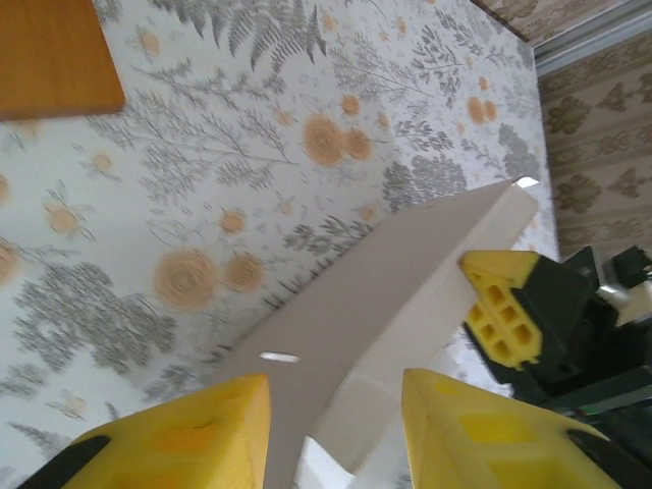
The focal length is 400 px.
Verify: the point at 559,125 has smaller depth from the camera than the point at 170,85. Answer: no
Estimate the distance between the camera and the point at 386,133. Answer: I'd estimate 412 mm.
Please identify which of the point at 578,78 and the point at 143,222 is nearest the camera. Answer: Looks like the point at 143,222.
